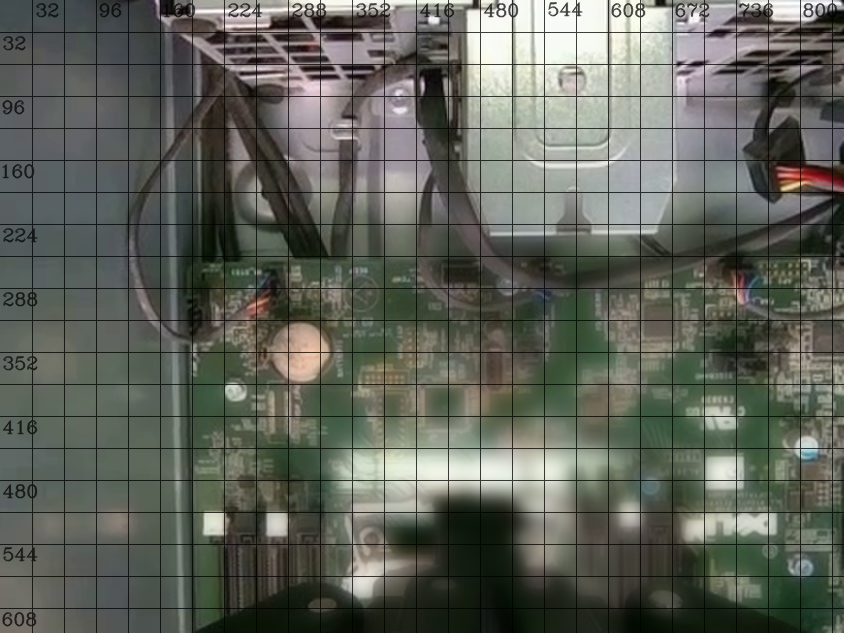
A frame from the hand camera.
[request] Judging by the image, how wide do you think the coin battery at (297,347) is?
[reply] approximately 2.1 centimeters
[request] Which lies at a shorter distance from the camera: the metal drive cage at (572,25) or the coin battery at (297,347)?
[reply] the metal drive cage
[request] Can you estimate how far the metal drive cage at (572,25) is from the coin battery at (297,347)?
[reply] approximately 13.9 centimeters
